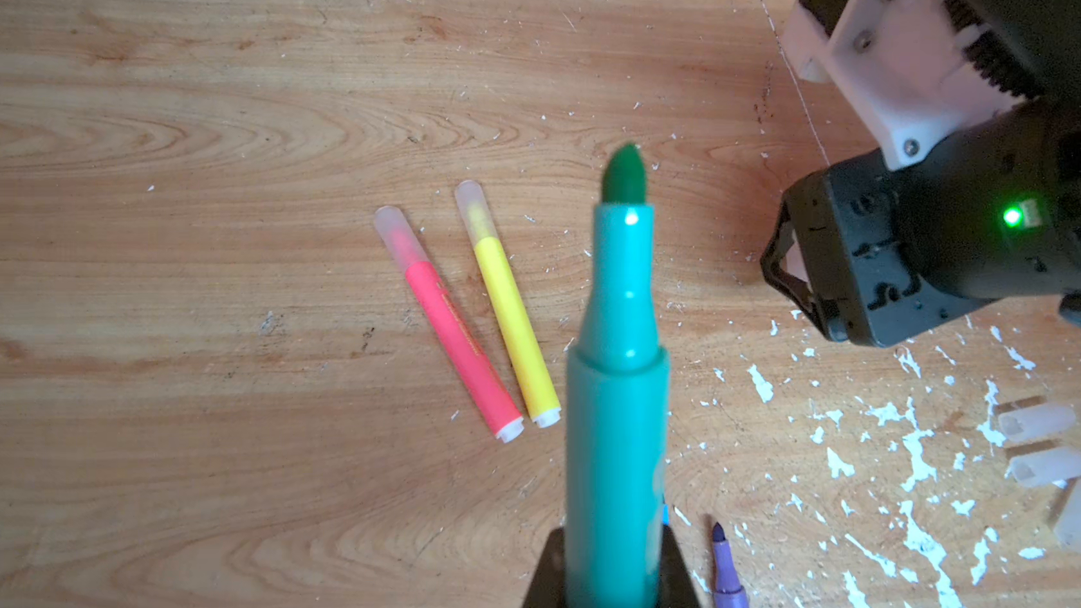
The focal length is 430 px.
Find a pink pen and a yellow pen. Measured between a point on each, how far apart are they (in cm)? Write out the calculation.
Pink pen: at (472, 365), depth ≈ 21.5 cm
Yellow pen: at (472, 204), depth ≈ 24.6 cm
Difference in the image plane ≈ 8.2 cm
Depth difference = 24.6 - 21.5 = 3.1 cm
Total distance = sqrt(difference in the image plane^2 + depth difference^2) = sqrt(8.2^2 + 3.1^2) = 8.8 cm
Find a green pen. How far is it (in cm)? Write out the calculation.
Position in the image: (618, 359)
Opposite edges: (568, 421), (666, 426)
Size in the image = sqrt((666 - 568)^2 + (426 - 421)^2) = 98 px
True size ≈ 1.4 cm
Distance = focal length * true size / size in the image = 430 * 1.4 / 98 = 6.1 cm
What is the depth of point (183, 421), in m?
0.202
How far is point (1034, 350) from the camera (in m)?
0.277
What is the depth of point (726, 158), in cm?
29.3
